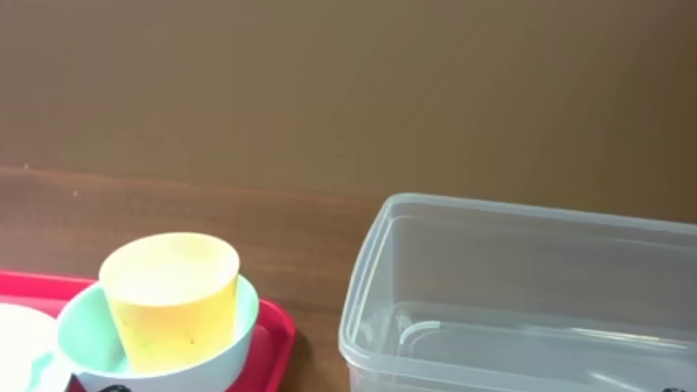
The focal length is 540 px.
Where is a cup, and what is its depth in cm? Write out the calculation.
Pixel: (167, 275)
Endpoints: (114, 319), (236, 278)
Size in pixels = √((236 - 114)² + (319 - 278)²) = 129 px
True size ≈ 7.2 cm
Depth = focal length · true size / size in pixels = 540 · 7.2 / 129 = 30.1 cm
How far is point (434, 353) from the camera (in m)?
0.388
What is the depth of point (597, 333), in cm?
41.7
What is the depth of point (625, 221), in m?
0.375
